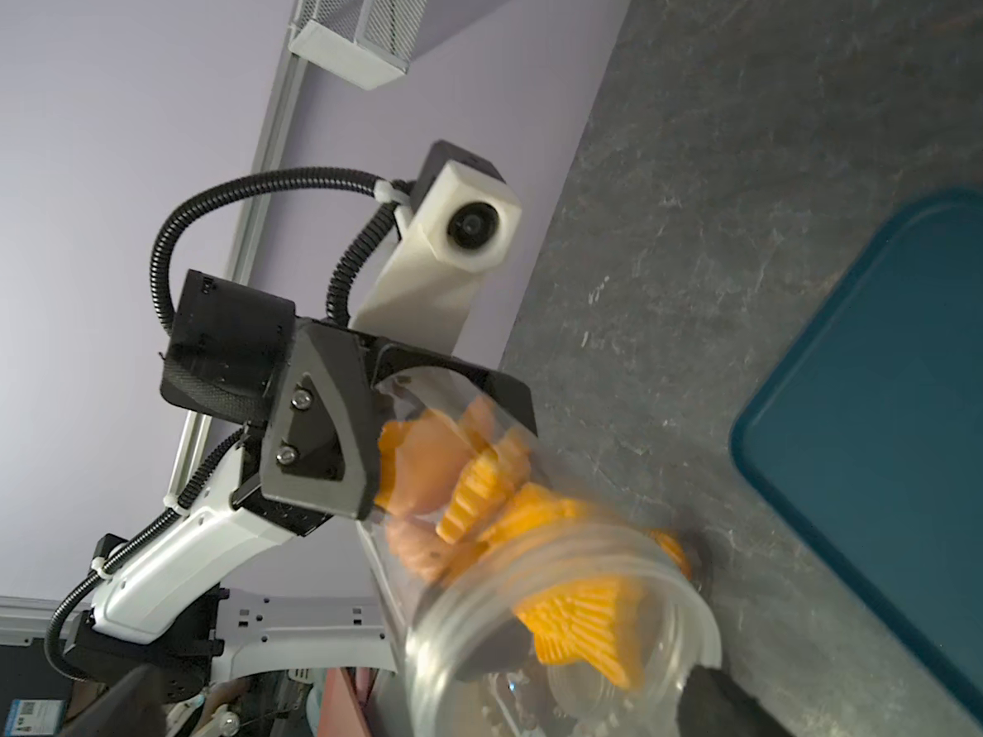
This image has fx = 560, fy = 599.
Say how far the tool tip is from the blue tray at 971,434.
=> approximately 38.9 centimeters
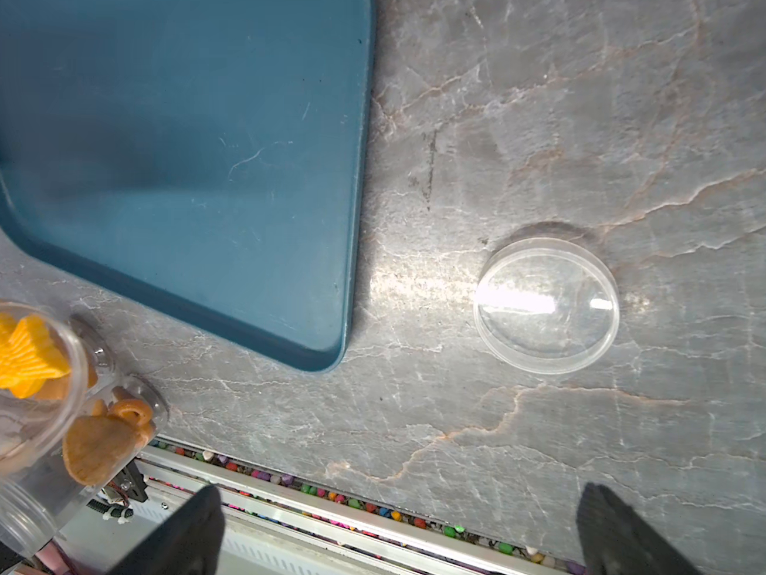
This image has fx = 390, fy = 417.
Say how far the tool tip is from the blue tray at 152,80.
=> approximately 23.9 centimeters
